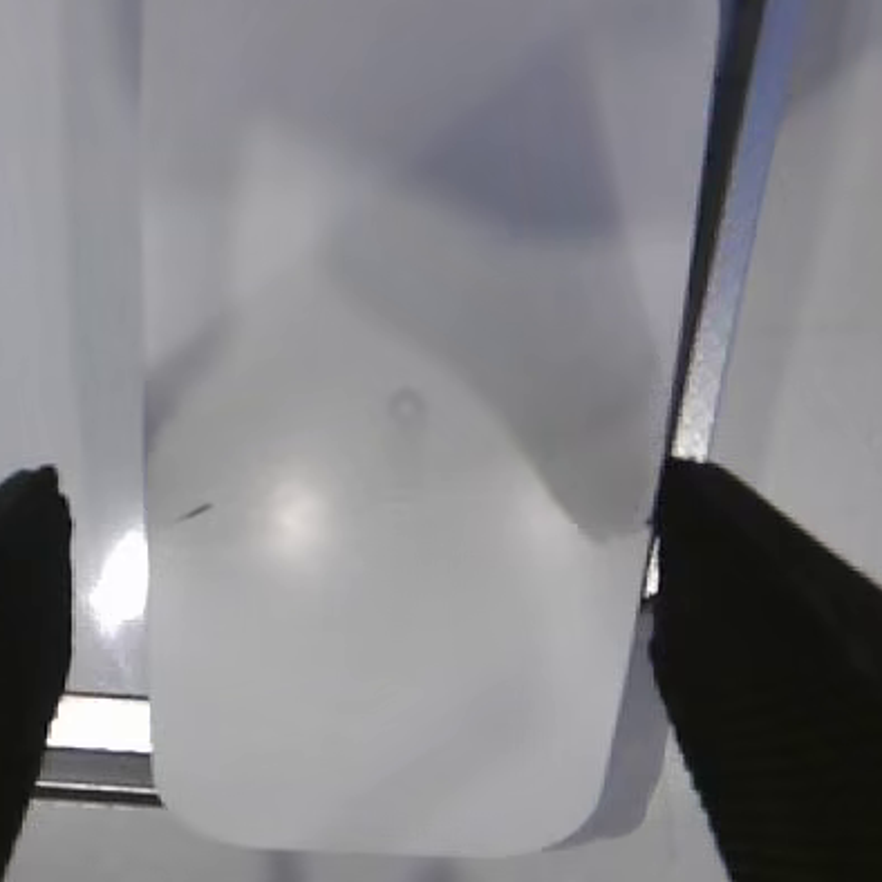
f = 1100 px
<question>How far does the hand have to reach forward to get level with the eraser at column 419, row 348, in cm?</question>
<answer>1.0</answer>
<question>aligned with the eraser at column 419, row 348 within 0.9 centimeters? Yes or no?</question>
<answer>No.</answer>
